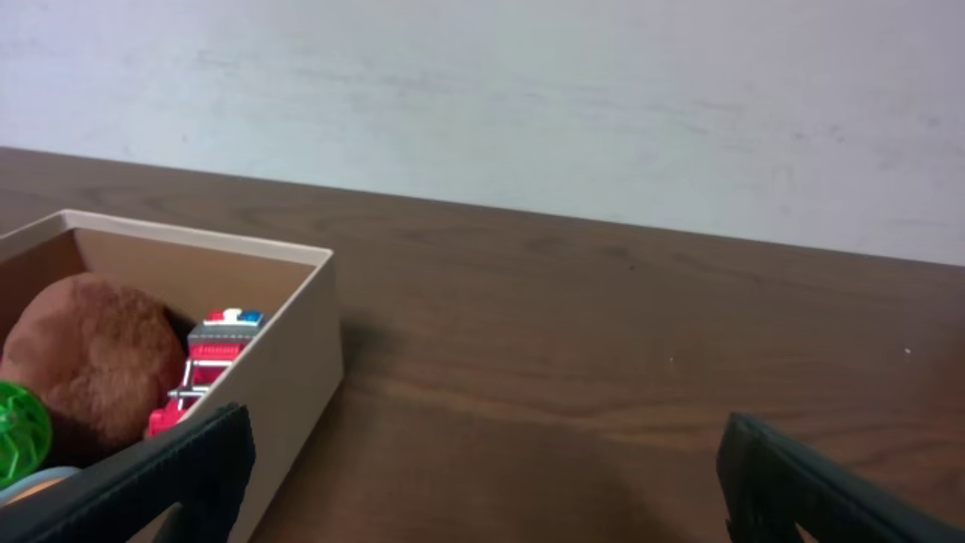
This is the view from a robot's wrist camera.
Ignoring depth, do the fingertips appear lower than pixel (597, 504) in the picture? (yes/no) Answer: No.
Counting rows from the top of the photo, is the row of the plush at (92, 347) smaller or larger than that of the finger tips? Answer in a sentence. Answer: The row number is smaller for the plush at (92, 347).
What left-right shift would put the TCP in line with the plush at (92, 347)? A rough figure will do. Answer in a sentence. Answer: The off-center distance of the plush at (92, 347) from the gripper centerline is 8 in left.
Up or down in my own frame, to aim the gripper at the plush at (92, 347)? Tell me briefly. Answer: Shift down.
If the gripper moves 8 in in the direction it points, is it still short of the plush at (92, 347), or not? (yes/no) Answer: no
